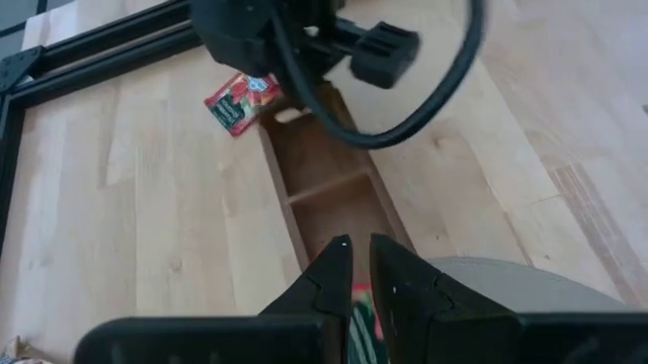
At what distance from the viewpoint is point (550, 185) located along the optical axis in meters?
0.263

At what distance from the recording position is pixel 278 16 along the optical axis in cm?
18.2

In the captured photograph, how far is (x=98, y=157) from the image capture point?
1.212ft

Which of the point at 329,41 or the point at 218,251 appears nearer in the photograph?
the point at 329,41

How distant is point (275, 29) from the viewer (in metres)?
0.184

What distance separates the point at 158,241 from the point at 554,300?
0.338m

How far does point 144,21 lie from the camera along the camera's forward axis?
41.4 cm

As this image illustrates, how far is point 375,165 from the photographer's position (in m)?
0.299

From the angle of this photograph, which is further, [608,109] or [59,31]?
[59,31]

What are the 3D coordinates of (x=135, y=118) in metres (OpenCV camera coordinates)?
(-0.223, -0.077, 0.379)

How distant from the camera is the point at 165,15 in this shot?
0.412m

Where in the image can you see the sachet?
(361, 319)

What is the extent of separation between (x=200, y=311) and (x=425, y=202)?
215 mm

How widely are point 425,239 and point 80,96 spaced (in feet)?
1.468

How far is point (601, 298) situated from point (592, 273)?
0.017 m

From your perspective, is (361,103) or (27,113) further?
(27,113)

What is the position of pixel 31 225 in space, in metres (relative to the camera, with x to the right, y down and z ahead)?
(-0.319, 0.044, 0.351)

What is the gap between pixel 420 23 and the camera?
0.350 m
